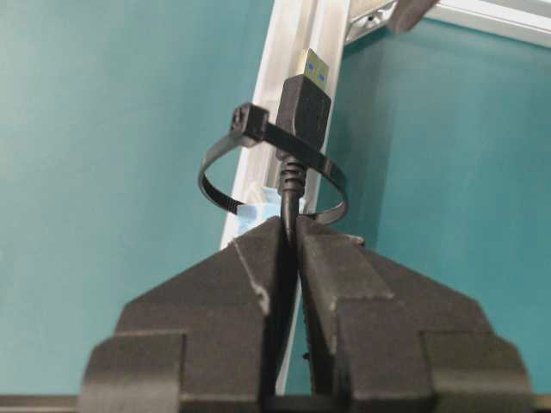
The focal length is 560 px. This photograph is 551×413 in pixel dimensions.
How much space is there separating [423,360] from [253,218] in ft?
0.392

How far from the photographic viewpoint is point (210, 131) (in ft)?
0.739

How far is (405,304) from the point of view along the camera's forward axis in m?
0.079

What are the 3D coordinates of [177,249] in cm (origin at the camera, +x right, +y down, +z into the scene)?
(-3.5, 1.3, 20.9)

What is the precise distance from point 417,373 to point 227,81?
0.186 metres

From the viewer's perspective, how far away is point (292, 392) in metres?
0.198

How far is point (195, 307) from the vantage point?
7.7cm

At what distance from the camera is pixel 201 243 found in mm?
210

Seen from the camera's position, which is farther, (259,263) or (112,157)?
(112,157)

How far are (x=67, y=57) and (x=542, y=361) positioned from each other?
222 mm

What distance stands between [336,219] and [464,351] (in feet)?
0.373

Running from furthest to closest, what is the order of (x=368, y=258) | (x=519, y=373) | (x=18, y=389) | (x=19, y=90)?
1. (x=19, y=90)
2. (x=18, y=389)
3. (x=368, y=258)
4. (x=519, y=373)

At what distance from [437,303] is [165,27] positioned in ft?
0.639

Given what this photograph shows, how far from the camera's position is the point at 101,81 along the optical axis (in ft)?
0.742

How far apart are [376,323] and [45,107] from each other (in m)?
0.186

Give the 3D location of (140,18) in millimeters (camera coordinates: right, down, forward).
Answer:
(-56, -83, 237)

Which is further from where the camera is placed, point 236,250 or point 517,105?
point 517,105

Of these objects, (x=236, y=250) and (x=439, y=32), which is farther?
(x=439, y=32)

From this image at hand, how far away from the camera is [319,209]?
221 mm

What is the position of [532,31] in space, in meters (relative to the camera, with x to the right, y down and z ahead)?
(0.118, -0.083, 0.253)

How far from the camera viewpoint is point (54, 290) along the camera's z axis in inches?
7.82

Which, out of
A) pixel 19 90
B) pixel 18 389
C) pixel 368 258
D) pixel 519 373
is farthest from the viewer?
pixel 19 90

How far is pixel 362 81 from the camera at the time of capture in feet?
0.794
